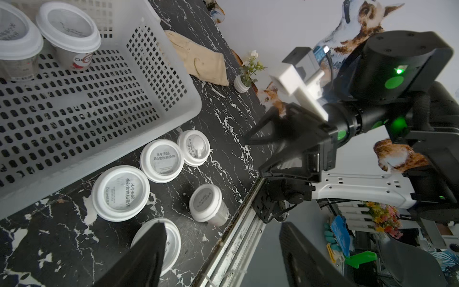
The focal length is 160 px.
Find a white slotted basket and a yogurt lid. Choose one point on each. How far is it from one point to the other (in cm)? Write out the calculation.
White slotted basket: pixel (77, 118), depth ≈ 27.3 cm
Yogurt lid: pixel (120, 193), depth ≈ 22.8 cm
Gap in the image plane ≈ 14.7 cm
Depth gap = 27.3 − 22.8 = 4.5 cm
Distance = √(gap in the image plane² + depth gap²) = √(14.7² + 4.5²) = 15.4 cm
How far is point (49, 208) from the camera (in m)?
0.23
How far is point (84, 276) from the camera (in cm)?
22.8
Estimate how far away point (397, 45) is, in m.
0.19
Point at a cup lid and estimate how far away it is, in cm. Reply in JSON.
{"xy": [67, 27], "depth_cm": 24.8}
